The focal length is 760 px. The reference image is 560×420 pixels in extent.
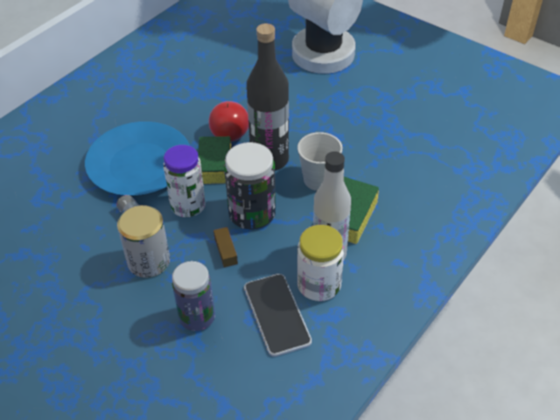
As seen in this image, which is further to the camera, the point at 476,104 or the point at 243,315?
the point at 476,104

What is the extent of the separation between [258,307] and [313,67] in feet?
2.07

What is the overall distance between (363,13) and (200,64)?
0.42m

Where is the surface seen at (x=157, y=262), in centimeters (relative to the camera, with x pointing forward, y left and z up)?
(127.5, 20.7, -8.8)

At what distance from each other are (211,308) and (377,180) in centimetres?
43.8

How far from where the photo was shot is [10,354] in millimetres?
1202

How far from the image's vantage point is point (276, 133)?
1396mm

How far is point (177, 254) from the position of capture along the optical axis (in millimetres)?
1334

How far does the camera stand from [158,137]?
1519mm

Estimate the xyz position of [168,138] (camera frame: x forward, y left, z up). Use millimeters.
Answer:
(1513, 223, 142)

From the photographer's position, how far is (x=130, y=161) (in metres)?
1.48

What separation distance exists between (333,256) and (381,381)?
0.20 m

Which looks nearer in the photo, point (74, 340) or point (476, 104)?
point (74, 340)

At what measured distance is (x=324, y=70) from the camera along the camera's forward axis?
1.65 metres

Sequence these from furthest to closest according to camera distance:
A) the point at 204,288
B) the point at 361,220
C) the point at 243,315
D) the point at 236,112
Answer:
the point at 236,112
the point at 361,220
the point at 243,315
the point at 204,288

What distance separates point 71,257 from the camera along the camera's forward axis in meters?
1.33

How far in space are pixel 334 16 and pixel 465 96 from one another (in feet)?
1.07

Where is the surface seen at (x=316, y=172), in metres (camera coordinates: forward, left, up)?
(1.385, -0.066, 0.068)

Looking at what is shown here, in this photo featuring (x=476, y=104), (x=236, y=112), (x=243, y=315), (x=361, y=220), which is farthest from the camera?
(x=476, y=104)

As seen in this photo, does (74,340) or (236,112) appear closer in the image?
(74,340)

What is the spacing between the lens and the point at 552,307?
2247 mm

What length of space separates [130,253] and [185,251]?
116mm

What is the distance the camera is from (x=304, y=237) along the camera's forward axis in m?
1.20
